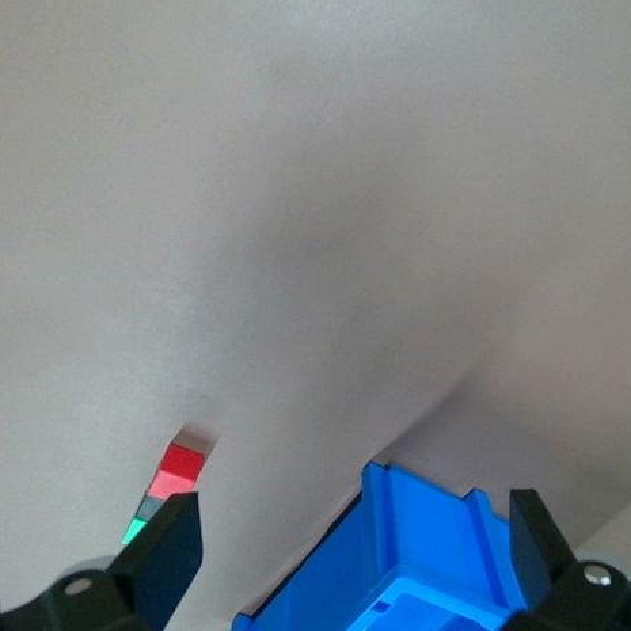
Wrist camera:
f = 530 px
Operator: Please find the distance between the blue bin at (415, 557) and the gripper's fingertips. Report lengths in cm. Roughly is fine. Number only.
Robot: 31
